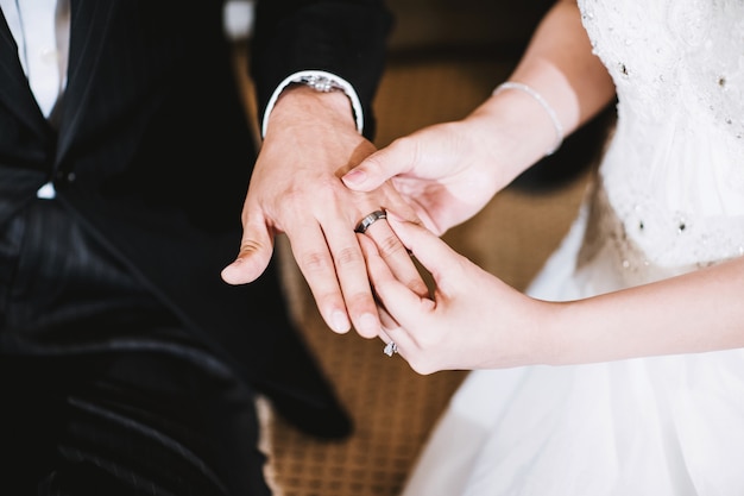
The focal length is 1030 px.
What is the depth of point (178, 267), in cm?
83.8
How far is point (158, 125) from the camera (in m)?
0.834
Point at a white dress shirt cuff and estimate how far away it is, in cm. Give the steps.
Location: (316, 74)
Edges: (271, 95), (358, 95)
Apparent size = 358 - 271 = 87 px
Real size: about 6.6 cm
Distance from the camera = focal length * real size / apparent size = 1030 * 6.6 / 87 = 78.1 cm
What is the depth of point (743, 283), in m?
0.634
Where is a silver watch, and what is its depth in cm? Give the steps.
Location: (319, 82)
Edges: (292, 80), (342, 87)
Apparent size = sqrt((342 - 292)^2 + (87 - 80)^2) = 50 px
Real size: about 3.8 cm
Distance from the camera = focal length * real size / apparent size = 1030 * 3.8 / 50 = 78.3 cm
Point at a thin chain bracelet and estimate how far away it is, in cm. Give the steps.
Location: (542, 105)
Edges: (511, 81), (562, 142)
Apparent size = sqrt((562 - 511)^2 + (142 - 81)^2) = 80 px
Real size: about 6.2 cm
Distance from the camera = focal length * real size / apparent size = 1030 * 6.2 / 80 = 79.8 cm
